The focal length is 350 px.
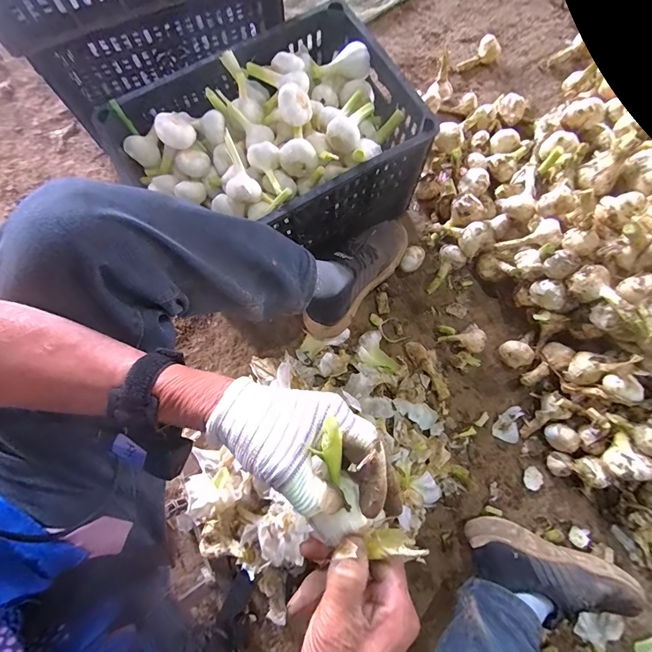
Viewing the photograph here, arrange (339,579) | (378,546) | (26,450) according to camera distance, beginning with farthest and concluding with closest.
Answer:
(26,450) → (378,546) → (339,579)

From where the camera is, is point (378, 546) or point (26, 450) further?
point (26, 450)

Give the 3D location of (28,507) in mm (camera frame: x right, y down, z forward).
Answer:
(-278, 169, 327)

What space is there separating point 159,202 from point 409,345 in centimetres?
47.9

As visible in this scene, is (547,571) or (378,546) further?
(547,571)

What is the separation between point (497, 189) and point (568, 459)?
51.8cm

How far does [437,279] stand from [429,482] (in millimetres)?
365

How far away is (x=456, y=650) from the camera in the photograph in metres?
0.469

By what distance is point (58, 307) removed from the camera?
27.8 cm

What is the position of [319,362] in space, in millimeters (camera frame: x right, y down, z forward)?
(-12, 67, 647)

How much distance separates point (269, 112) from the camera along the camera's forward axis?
555 millimetres

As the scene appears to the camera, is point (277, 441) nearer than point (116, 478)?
Yes

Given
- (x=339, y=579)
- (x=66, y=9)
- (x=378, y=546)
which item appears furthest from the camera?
(x=66, y=9)

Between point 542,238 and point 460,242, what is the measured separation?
0.131m

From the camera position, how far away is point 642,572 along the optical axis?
2.018 ft

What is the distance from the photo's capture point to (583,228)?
1.784 feet

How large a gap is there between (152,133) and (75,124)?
36.8 centimetres

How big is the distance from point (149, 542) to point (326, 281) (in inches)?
16.33

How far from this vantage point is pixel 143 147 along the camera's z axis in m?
0.540

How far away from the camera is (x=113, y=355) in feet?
0.868

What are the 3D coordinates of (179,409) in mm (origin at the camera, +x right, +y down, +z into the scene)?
(-107, 61, 256)

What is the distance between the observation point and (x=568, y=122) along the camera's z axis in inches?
25.71

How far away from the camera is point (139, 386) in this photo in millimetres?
252
